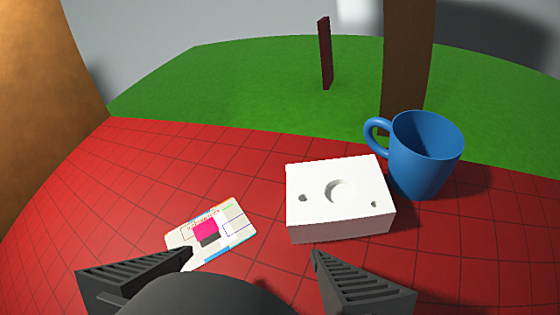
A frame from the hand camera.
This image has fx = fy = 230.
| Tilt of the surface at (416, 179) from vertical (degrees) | 6 degrees |
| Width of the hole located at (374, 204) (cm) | 0.6 cm |
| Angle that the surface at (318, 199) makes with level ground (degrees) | 0 degrees |
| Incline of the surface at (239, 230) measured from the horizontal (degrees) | 0 degrees |
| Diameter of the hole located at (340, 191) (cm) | 2.6 cm |
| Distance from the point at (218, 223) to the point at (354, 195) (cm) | 13.0 cm |
